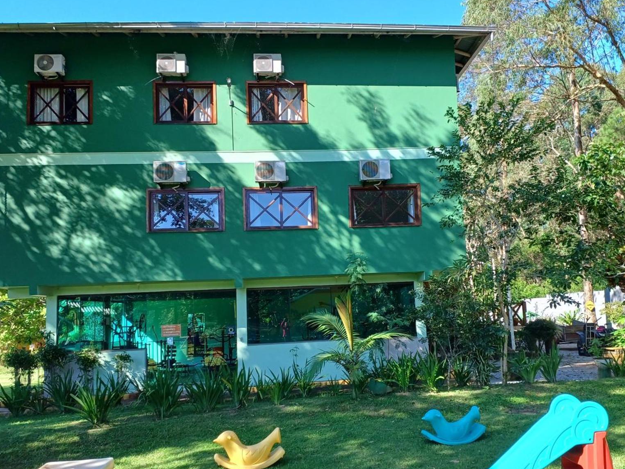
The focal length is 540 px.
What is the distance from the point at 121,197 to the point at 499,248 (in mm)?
9028

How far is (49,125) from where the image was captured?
13653 mm

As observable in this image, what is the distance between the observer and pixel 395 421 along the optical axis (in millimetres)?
8367

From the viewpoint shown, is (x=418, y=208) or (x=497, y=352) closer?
(x=497, y=352)

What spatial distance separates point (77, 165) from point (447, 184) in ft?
29.1

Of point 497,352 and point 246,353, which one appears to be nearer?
point 497,352

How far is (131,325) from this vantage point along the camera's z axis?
547 inches

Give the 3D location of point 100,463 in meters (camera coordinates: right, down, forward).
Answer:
(-2.10, 2.27, 5.31)

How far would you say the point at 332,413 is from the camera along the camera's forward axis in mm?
9111

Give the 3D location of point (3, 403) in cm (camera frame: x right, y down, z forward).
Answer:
(-650, 354, 1135)

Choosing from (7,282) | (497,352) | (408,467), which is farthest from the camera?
(7,282)

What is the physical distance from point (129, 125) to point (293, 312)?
631 cm

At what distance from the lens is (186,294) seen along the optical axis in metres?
14.2

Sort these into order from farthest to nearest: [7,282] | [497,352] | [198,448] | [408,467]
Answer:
[7,282] > [497,352] > [198,448] > [408,467]

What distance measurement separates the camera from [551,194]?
10.3 meters

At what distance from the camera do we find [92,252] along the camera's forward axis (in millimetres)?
13323

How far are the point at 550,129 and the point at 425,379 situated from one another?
18.4ft

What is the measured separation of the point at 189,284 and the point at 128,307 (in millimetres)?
1652

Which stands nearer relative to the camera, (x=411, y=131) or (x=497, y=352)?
(x=497, y=352)

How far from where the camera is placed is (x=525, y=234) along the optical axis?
11168mm

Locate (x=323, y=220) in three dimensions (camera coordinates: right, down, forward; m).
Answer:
(0.30, -0.34, 13.97)

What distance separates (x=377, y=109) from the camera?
571 inches

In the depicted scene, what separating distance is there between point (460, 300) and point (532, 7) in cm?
1387
